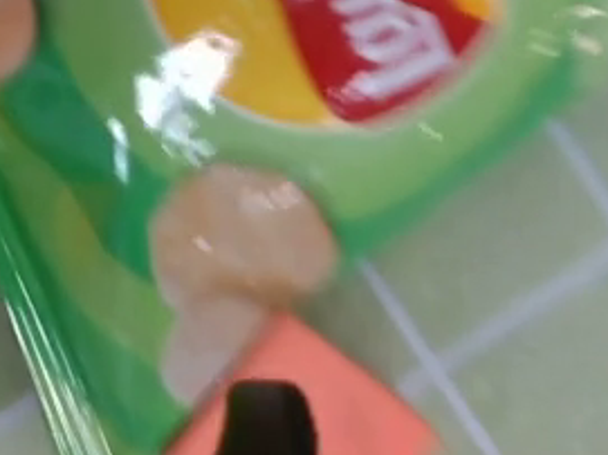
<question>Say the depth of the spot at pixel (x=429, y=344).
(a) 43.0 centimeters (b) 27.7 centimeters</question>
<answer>b</answer>
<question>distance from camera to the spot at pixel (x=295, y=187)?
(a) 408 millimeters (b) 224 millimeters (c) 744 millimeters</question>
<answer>b</answer>
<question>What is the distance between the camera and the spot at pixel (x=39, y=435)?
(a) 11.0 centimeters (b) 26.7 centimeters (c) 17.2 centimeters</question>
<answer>b</answer>
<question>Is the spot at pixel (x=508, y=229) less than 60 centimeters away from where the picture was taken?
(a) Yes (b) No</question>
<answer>a</answer>
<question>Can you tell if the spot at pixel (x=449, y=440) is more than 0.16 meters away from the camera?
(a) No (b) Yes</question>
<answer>b</answer>
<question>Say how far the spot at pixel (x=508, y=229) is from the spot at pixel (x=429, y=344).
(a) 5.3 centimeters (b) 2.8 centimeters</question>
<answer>b</answer>
